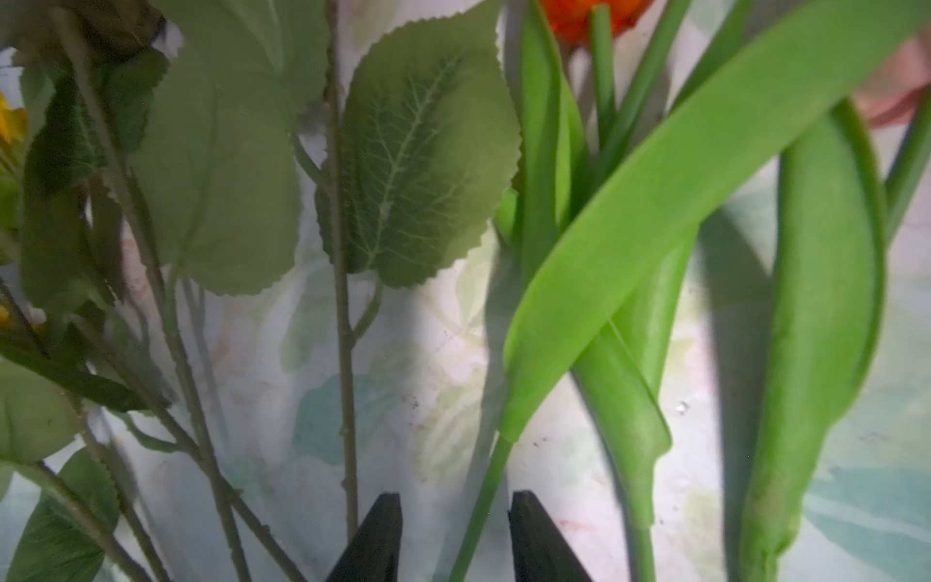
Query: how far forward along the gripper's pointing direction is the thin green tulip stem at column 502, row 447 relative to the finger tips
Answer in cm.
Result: 1.3 centimeters
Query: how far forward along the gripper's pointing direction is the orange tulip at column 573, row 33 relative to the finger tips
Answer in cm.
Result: 4.9 centimeters
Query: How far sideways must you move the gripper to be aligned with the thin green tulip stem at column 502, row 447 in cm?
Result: Right 1.5 centimeters
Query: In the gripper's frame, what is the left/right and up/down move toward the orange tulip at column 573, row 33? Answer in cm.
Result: Right 3.2 centimeters and up 11.1 centimeters
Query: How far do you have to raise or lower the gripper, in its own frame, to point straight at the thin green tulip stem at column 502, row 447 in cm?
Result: Up 0.3 centimeters
